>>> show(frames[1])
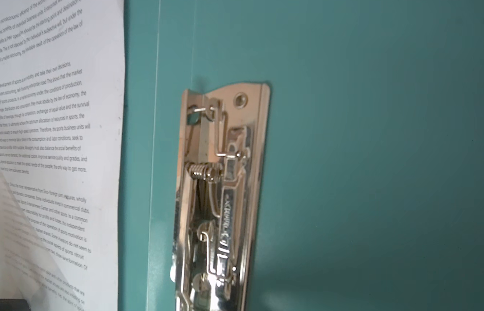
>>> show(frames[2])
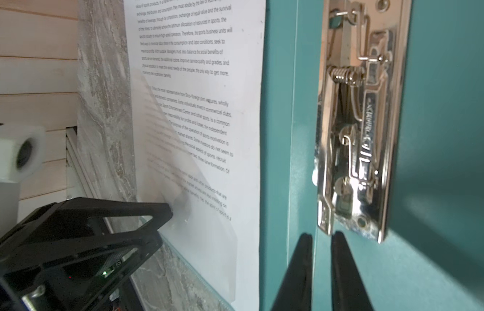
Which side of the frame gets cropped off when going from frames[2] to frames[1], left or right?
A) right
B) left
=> B
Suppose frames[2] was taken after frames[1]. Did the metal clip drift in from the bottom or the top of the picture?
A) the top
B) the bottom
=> B
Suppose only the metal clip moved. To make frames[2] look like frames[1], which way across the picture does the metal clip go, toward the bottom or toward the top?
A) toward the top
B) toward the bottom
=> B
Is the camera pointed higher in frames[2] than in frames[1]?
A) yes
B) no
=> B
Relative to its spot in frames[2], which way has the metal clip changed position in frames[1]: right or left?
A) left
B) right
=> A
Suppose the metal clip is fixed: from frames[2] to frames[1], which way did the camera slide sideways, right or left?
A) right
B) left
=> A
